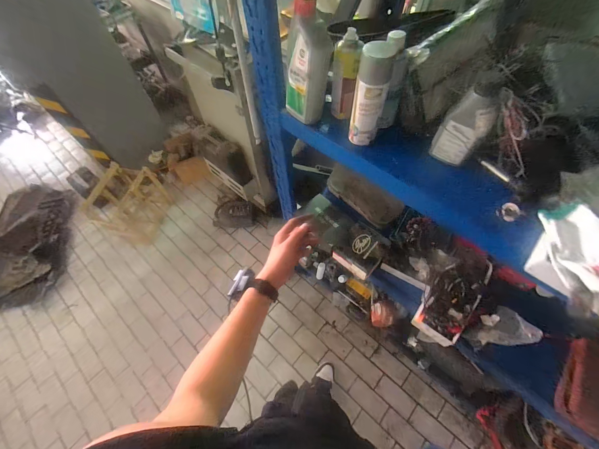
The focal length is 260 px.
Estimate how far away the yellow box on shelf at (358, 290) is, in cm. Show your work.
Edge pixels: (347, 280), (371, 295)
True size ~ 15.4 cm
Apparent size = sqrt((371 - 347)**2 + (295 - 280)**2) = 28 px
Depth = focal length * true size / apparent size = 260 * 15.4 / 28 = 143.0 cm
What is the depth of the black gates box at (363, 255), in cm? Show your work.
Edge pixels: (342, 234), (380, 265)
True size ~ 18.5 cm
Apparent size = sqrt((380 - 342)**2 + (265 - 234)**2) = 49 px
Depth = focal length * true size / apparent size = 260 * 18.5 / 49 = 98.2 cm
